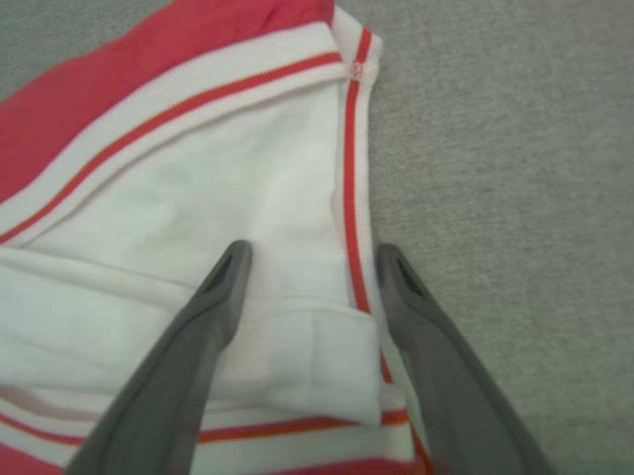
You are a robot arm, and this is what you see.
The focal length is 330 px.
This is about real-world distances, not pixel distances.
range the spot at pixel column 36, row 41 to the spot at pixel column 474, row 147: 18.4 centimetres
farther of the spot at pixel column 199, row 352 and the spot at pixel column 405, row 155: The spot at pixel column 405, row 155
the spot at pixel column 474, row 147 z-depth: 9.9 centimetres
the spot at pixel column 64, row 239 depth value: 10.7 centimetres
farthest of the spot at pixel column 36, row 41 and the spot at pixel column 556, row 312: The spot at pixel column 36, row 41
